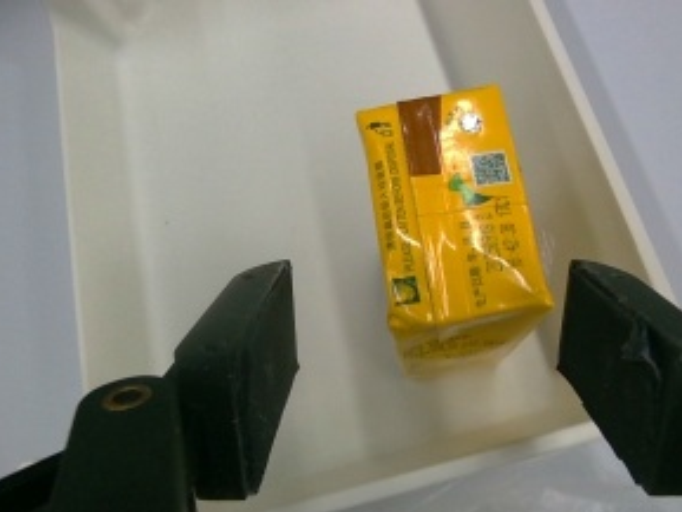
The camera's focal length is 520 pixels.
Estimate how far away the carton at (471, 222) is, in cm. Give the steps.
Real size: about 3.9 cm
Edges: (378, 245), (529, 208)
Size in the image = sqrt((529 - 378)^2 + (245 - 208)^2) = 155 px
Distance from the camera = focal length * real size / size in the image = 520 * 3.9 / 155 = 13.1 cm
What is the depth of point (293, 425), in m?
0.219
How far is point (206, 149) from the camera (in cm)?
26.3
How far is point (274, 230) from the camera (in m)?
0.247
